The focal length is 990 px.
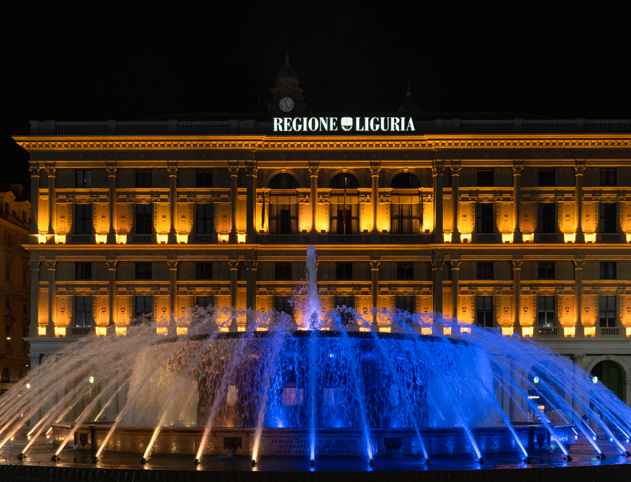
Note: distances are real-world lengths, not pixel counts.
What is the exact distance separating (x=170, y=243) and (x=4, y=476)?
44750 mm

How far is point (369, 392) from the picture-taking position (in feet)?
78.0

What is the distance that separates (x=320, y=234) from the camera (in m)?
62.7

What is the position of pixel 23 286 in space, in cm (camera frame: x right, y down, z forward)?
(-2354, 363, 8022)

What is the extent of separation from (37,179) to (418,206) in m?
24.3

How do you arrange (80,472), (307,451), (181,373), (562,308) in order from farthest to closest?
1. (562,308)
2. (181,373)
3. (307,451)
4. (80,472)

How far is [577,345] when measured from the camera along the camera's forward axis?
60952 millimetres

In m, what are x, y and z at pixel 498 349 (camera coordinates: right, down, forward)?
(5.04, 2.98, 27.31)

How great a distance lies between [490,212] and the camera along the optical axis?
62.6 m

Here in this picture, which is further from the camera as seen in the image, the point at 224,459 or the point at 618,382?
the point at 618,382

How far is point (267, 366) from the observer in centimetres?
2341

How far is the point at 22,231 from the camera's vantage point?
79482 mm

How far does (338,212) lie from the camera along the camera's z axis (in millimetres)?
63369

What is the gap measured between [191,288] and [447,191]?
56.5 feet

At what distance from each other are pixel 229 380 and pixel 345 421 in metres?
2.95

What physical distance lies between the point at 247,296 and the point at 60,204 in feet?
44.0

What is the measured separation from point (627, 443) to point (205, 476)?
13.8 m

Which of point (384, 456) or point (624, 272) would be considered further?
point (624, 272)

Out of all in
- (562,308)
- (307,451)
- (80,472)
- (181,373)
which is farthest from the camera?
(562,308)

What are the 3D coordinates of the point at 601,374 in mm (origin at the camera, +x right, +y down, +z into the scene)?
(18281, 8545, 63238)

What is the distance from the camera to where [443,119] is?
63085 millimetres

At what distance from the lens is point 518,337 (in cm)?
5853

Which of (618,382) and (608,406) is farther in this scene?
(618,382)
